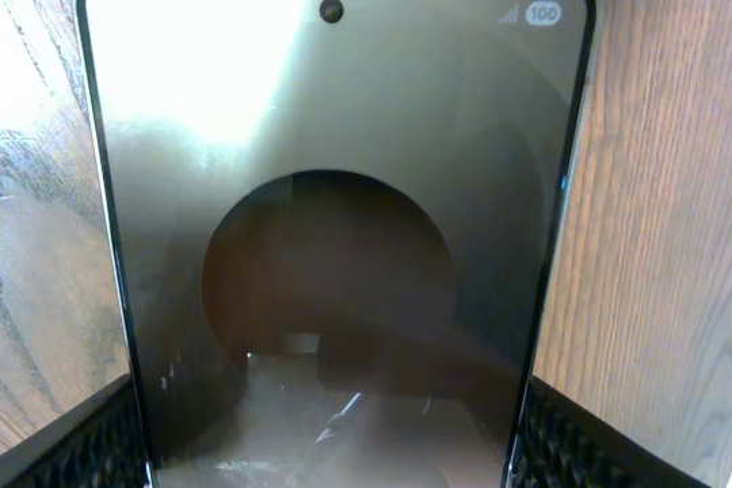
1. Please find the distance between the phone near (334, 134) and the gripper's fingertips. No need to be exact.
57 millimeters
